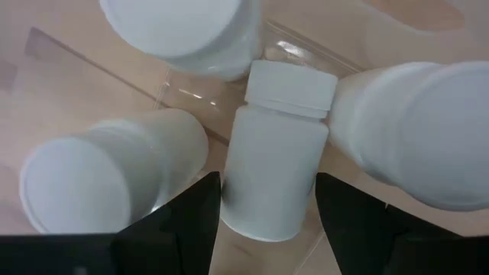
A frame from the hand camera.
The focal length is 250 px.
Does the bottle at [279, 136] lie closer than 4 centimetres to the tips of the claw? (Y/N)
Y.
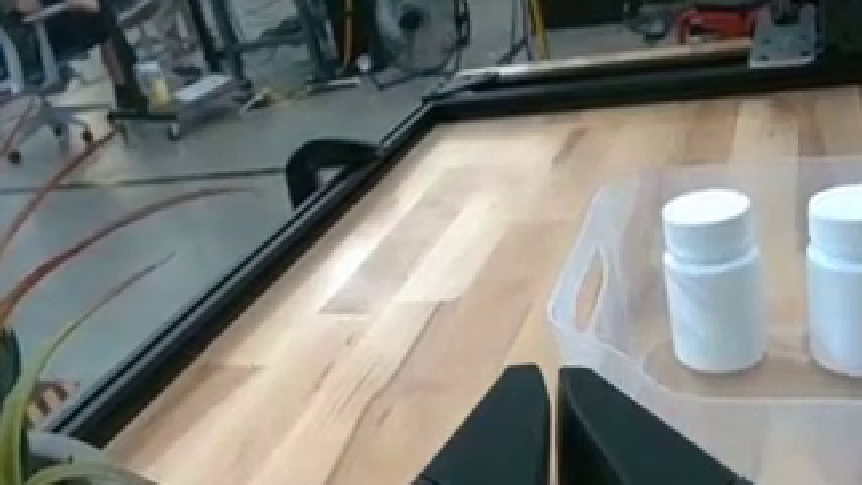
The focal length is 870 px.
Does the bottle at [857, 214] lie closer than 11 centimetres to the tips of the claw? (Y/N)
N.
